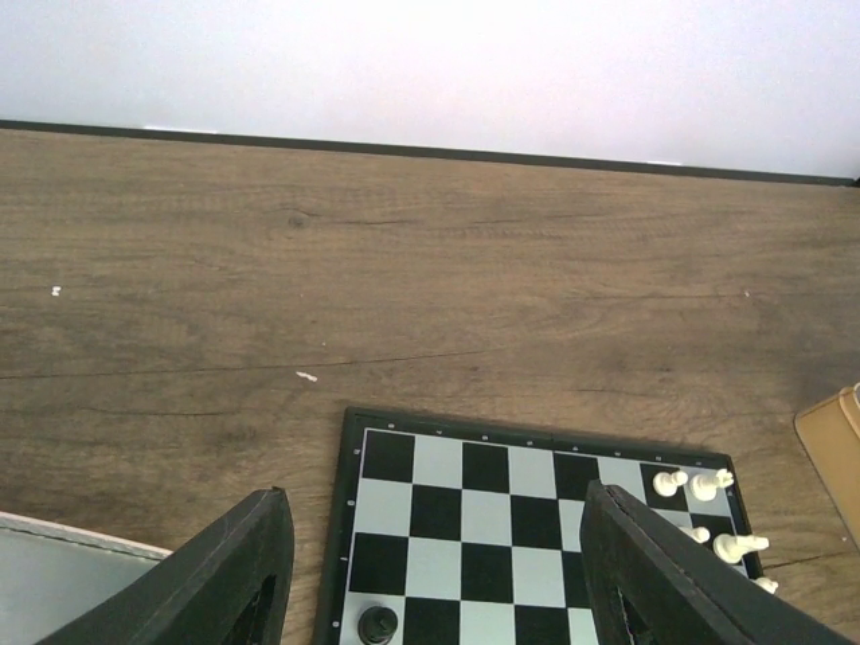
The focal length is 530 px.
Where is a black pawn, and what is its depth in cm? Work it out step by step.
Position in the image: (378, 624)
Edge pixels: (359, 625), (397, 625)
Size in pixels = 397 - 359 = 38 px
Real size: about 2.0 cm
Distance from the camera = focal length * real size / size in pixels = 530 * 2.0 / 38 = 27.9 cm
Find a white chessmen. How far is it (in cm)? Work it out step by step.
Position in the image: (703, 484)
Edge pixels: (692, 490), (733, 481)
Size in pixels = sqrt((733 - 692)^2 + (490 - 481)^2) = 42 px
Real size: about 2.7 cm
Distance from the camera = focal length * real size / size in pixels = 530 * 2.7 / 42 = 34.1 cm
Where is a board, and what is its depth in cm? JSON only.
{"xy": [458, 513], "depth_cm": 32.1}
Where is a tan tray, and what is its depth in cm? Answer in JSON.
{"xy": [828, 426], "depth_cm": 40.6}
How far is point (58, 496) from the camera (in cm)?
29.4
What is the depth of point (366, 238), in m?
0.448
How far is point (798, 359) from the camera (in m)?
0.480
